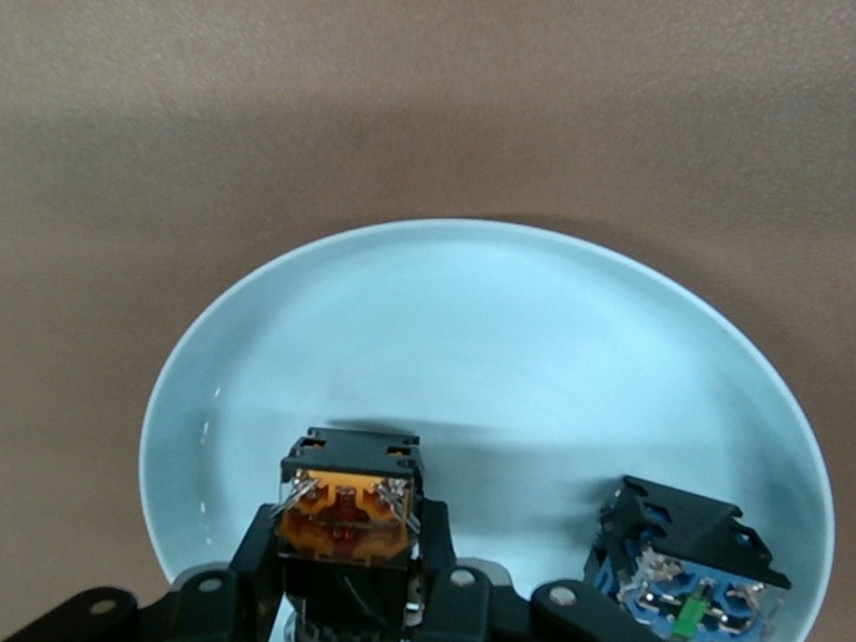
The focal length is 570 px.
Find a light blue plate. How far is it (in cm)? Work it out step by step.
Position in the image: (552, 368)
Edges: (160, 373), (826, 474)
Apparent size = √((826 - 160)² + (474 - 373)²) = 674 px
True size ≈ 16.4 cm
Depth = focal length · true size / apparent size = 570 · 16.4 / 674 = 13.9 cm
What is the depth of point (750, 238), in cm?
13.2
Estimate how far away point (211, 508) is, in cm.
18.5
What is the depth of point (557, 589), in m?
0.110
